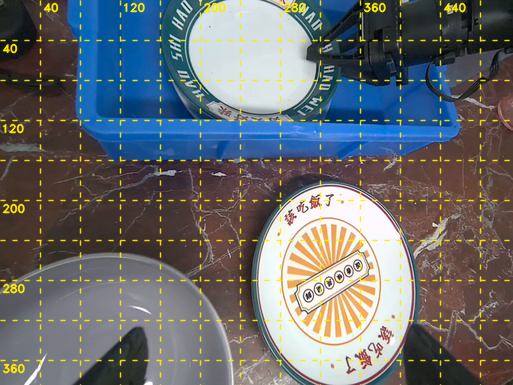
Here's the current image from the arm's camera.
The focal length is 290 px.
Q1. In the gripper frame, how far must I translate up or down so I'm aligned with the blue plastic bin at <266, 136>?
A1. 0.6 cm up.

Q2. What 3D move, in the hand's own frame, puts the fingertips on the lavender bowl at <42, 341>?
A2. 16.9 cm to the left, then 11.0 cm down, then 7.8 cm forward.

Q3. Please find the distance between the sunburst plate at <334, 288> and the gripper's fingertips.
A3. 24.9 cm.

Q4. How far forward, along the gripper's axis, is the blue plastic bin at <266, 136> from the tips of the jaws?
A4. 16.8 cm.

